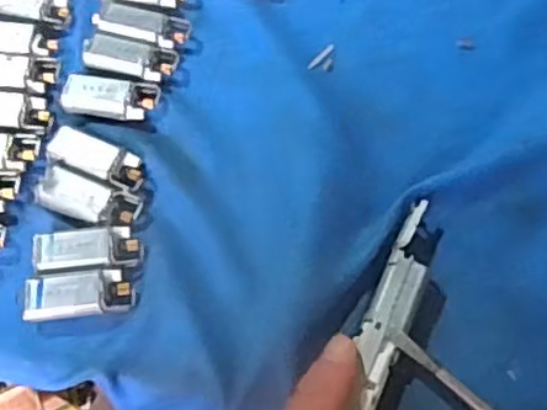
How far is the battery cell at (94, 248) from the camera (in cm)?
34.8
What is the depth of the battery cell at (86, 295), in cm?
33.9
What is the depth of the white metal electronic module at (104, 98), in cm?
38.1
